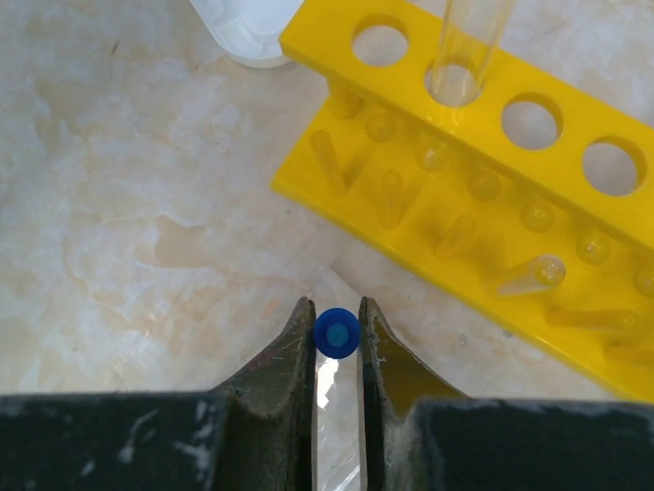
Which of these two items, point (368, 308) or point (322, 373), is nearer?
point (368, 308)

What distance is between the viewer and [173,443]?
0.109ft

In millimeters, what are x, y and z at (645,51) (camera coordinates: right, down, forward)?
(185, -112, 242)

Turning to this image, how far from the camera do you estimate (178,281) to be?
10.02 inches

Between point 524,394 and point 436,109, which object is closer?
point 436,109

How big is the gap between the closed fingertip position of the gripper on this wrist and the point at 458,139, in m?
0.073

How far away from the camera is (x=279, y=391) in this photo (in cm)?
7.6

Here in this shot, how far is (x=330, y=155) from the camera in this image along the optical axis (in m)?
0.190

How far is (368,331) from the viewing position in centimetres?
11.1

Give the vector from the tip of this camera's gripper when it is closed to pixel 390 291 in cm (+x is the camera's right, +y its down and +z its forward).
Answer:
(2.9, 0.3, 9.0)

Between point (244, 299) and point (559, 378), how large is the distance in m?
0.173

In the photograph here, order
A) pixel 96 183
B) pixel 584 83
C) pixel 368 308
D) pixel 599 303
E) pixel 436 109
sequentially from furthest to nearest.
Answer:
1. pixel 96 183
2. pixel 584 83
3. pixel 599 303
4. pixel 436 109
5. pixel 368 308

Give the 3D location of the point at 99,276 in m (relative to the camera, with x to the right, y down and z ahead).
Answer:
(-0.130, 0.018, 0.261)

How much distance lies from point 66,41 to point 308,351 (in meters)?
0.289

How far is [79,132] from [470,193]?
23.5cm

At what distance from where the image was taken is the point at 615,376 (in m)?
0.205

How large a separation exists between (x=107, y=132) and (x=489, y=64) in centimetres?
22.5

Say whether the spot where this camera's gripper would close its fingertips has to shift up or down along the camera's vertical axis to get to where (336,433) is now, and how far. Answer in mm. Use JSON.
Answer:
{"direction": "down", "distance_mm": 76}

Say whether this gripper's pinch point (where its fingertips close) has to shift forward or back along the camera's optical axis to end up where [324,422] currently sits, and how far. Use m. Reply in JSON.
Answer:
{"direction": "forward", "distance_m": 0.082}

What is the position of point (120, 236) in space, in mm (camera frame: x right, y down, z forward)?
(-119, -5, 263)

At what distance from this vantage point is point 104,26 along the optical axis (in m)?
0.288

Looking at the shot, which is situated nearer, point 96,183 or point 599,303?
point 599,303

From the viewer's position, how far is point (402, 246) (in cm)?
22.7

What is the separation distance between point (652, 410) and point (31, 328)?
30.2 cm

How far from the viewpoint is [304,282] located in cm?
24.5

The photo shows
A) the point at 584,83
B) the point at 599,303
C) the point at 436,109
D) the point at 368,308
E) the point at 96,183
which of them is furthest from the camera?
the point at 96,183

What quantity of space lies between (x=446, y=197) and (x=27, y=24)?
28.9cm
